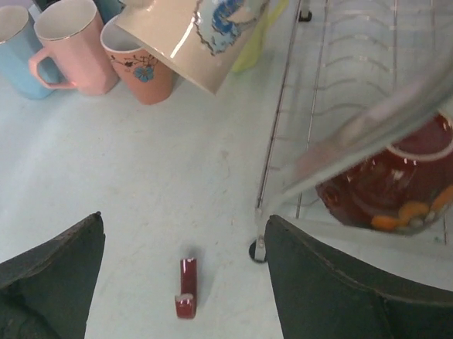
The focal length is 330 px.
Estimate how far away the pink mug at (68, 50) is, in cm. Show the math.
Actual size ≈ 9.0 cm
Opposite edges: (28, 62), (99, 42)
Size in pixels = √((99 − 28)² + (62 − 42)²) = 74 px
Depth = focal length × actual size / size in pixels = 330 × 9.0 / 74 = 40.1 cm
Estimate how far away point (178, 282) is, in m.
0.346
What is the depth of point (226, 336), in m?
0.314
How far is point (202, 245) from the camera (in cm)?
36.1
